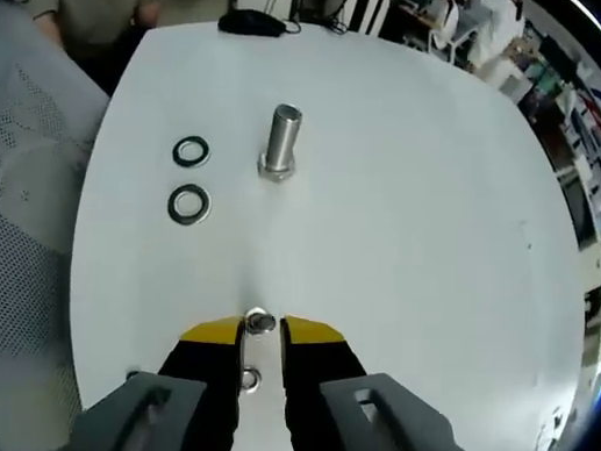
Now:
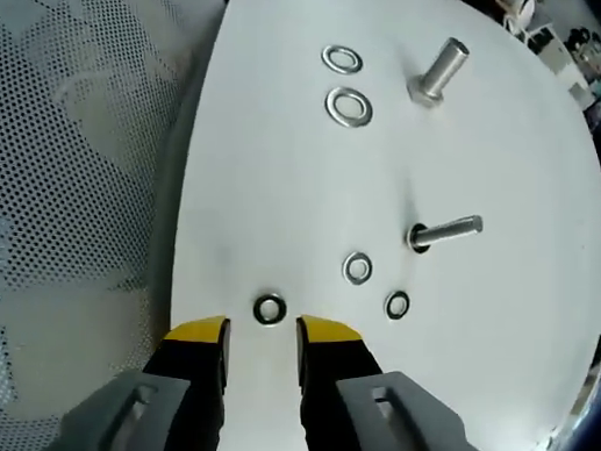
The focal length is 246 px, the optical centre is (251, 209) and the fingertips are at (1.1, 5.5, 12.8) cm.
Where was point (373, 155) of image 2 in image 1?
[205, 250]
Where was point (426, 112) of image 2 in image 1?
[275, 186]
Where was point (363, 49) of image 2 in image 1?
[214, 132]
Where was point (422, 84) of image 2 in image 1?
[267, 159]
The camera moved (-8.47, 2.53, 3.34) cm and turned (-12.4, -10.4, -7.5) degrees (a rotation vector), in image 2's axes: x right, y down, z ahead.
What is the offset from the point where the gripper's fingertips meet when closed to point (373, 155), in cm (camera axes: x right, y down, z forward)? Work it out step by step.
In image 1: (205, 250)
Lens distortion: too large to triangulate
Estimated depth ≈ 15.2 cm
Right of the camera ≈ 8.4 cm
Down from the camera ≈ -3.8 cm
From the fingertips = (right, down, depth) − fingertips = (8.4, -3.8, 15.2) − (1.1, 5.5, 12.8) = (7.3, -9.3, 2.4) cm
If I closed now, would that point be between the fingertips? no
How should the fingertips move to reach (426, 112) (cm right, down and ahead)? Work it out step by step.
In image 1: (275, 186)
Lens distortion: too large to triangulate
Estimated depth ≈ 15.7 cm
Right of the camera ≈ 14.7 cm
Down from the camera ≈ -8.2 cm
From the fingertips = (right, down, depth) − fingertips = (14.7, -8.2, 15.7) − (1.1, 5.5, 12.8) = (13.6, -13.7, 2.9) cm
If I closed now, would that point be between the fingertips? no
